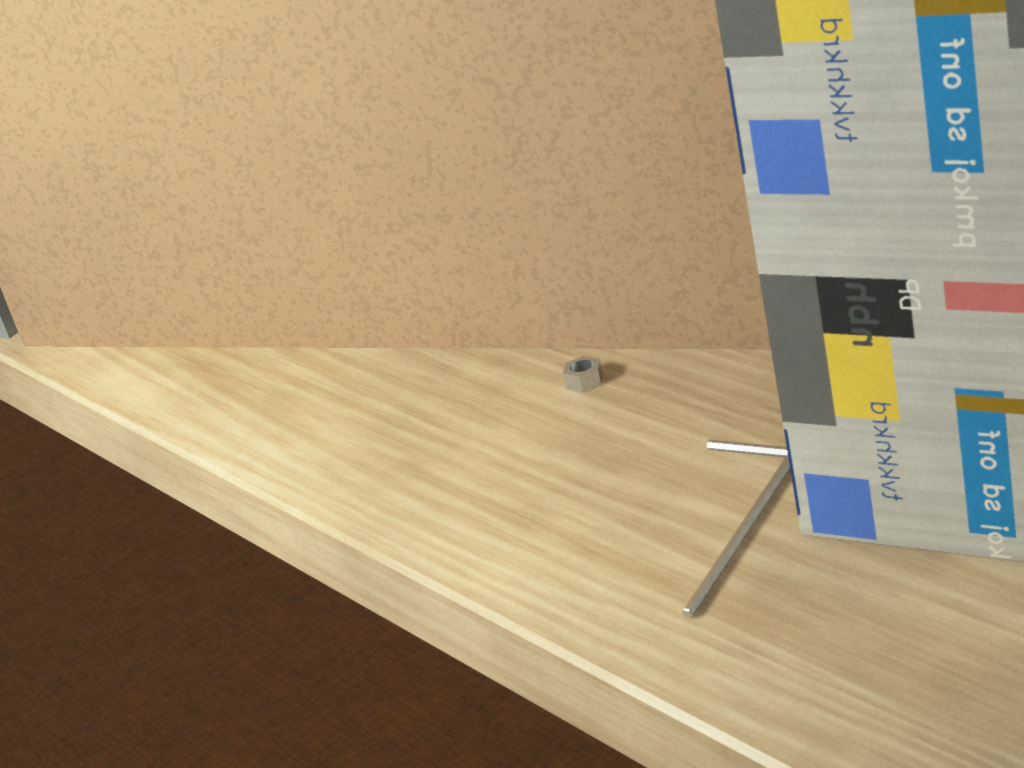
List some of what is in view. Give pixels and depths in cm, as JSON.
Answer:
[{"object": "hex key", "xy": [747, 519], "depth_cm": 50.6}]

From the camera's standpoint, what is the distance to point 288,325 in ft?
2.234

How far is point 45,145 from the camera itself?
680mm

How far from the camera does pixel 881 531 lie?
48.3cm

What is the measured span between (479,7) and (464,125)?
4.5 centimetres

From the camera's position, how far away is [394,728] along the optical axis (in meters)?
1.869

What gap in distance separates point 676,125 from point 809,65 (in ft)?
0.497

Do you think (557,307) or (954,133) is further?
(557,307)

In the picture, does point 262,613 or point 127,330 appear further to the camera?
point 262,613

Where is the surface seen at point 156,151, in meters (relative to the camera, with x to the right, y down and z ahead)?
(-0.139, -0.091, 0.660)

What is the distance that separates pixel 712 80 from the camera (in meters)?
0.555

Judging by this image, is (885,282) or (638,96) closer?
(885,282)

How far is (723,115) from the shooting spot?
1.836 feet

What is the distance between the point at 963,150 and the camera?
410 mm

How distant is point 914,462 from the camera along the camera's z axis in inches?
18.30

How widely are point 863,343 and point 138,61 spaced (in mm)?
321

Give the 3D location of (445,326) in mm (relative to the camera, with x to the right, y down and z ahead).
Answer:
(-26, -22, 651)

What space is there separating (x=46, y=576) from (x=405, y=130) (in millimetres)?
1840
